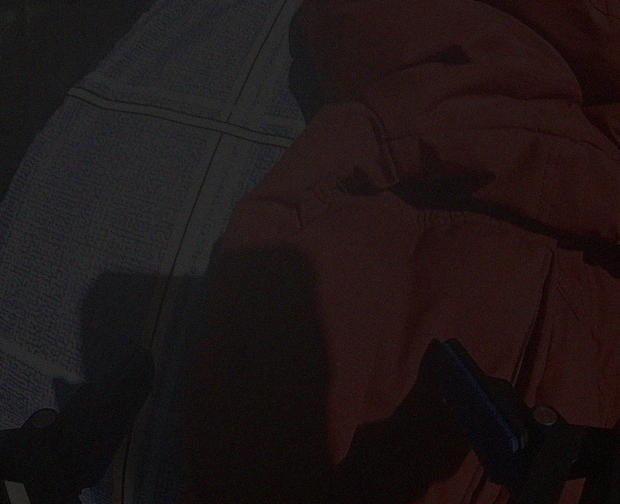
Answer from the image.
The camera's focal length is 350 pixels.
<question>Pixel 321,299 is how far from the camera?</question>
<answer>Approx. 0.109 metres.</answer>
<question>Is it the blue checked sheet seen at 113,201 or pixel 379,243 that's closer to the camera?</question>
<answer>Pixel 379,243.</answer>
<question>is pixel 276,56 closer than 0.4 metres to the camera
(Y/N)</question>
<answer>Y.</answer>
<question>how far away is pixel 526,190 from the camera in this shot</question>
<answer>Approx. 0.123 metres.</answer>
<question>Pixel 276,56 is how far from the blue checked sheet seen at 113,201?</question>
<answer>Approx. 0.132 metres.</answer>
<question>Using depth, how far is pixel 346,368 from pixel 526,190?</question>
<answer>Approx. 0.100 metres.</answer>
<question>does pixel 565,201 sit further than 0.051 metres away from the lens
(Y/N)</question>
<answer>Y.</answer>
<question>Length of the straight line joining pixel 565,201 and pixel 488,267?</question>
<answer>Approx. 0.049 metres.</answer>
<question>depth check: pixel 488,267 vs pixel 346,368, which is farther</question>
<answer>Pixel 488,267.</answer>
